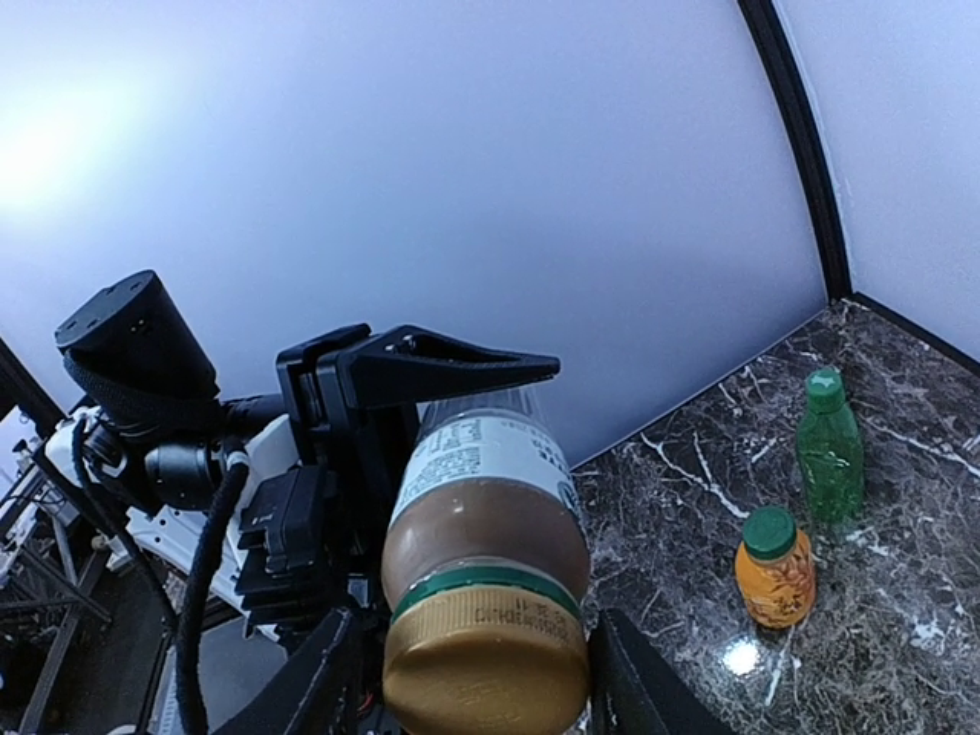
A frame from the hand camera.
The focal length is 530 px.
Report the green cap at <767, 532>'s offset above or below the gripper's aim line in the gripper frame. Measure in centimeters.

down: 15.2 cm

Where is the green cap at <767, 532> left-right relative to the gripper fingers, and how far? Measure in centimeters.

right: 20.3 cm

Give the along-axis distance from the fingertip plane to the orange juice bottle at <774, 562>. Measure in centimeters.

16.1 cm

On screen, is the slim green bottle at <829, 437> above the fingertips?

yes

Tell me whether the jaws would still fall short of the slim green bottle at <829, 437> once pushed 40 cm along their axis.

no

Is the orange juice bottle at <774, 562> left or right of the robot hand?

right

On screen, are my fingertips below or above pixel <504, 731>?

above

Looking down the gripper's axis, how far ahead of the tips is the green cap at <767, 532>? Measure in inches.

6.9 in

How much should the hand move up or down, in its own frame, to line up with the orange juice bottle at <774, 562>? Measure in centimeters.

down: 17.0 cm

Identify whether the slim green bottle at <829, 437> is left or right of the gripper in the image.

right

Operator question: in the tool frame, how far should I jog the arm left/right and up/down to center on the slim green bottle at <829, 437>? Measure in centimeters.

right: 27.3 cm, then down: 10.8 cm

